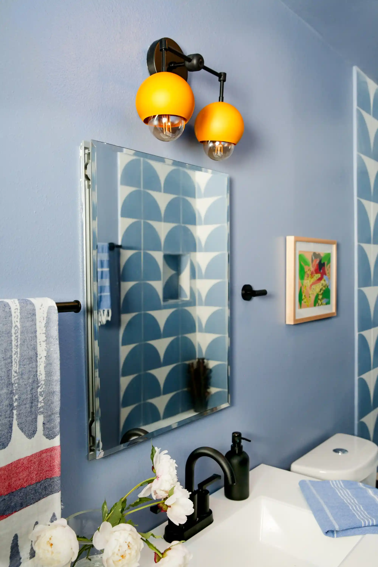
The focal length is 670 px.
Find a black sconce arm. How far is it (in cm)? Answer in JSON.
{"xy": [189, 64], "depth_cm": 154.1}
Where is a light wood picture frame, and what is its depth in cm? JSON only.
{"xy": [310, 279], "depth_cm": 216.9}
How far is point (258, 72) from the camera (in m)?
1.922
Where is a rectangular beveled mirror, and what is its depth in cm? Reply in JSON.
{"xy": [153, 294], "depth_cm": 158.6}
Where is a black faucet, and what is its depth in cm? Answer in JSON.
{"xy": [199, 495], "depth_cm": 155.4}
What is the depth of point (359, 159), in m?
2.535
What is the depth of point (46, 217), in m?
1.356
